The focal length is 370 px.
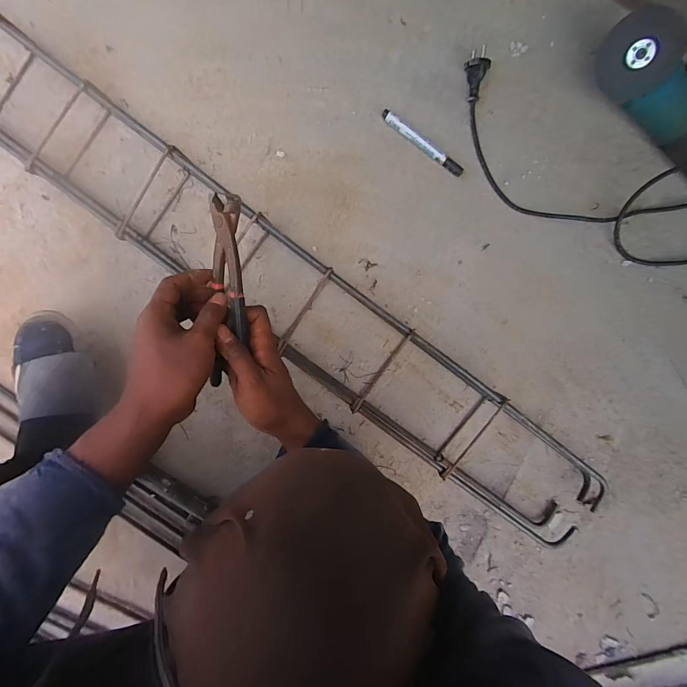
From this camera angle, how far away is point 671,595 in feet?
1.930

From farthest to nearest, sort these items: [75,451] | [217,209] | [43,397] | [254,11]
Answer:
[254,11] > [43,397] > [217,209] > [75,451]

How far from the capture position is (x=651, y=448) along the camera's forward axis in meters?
0.563

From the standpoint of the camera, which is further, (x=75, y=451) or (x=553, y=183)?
(x=553, y=183)

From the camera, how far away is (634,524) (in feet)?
1.879

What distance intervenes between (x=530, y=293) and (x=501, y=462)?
276 mm

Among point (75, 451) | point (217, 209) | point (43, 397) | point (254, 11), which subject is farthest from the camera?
point (254, 11)

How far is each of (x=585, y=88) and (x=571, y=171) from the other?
0.106m

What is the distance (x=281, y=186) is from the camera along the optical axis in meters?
0.557

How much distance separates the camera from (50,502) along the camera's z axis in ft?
0.879

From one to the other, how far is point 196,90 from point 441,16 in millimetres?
377

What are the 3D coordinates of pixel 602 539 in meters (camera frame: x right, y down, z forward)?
(0.410, 0.309, 0.580)

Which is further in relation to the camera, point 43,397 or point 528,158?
point 528,158

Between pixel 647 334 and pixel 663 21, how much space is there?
15.90 inches

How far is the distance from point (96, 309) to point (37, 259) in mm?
120

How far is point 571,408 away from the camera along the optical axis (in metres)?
0.570

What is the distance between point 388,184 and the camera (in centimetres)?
55.2

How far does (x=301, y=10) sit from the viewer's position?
53.3 centimetres

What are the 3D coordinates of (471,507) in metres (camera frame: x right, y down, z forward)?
(0.208, 0.267, 0.598)

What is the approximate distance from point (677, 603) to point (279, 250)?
847 mm

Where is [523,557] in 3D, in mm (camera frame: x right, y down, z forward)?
(294, 349, 600)

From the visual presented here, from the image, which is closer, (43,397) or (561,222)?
(43,397)

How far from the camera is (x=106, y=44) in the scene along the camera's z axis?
54.1cm
